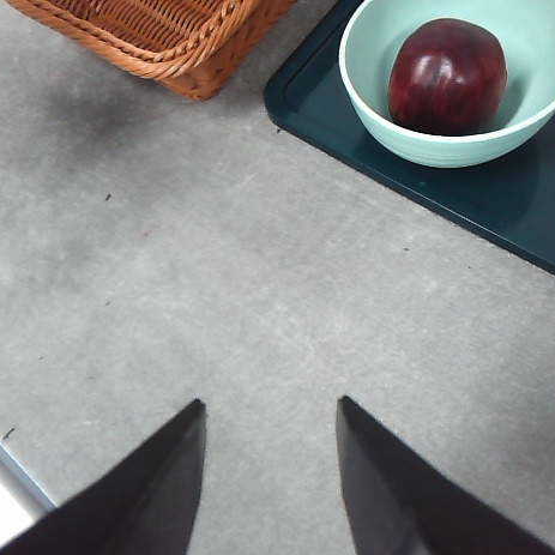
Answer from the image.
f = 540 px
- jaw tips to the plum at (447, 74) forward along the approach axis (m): 0.189
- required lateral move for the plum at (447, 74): right
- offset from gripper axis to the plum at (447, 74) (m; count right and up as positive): [0.090, 0.072]
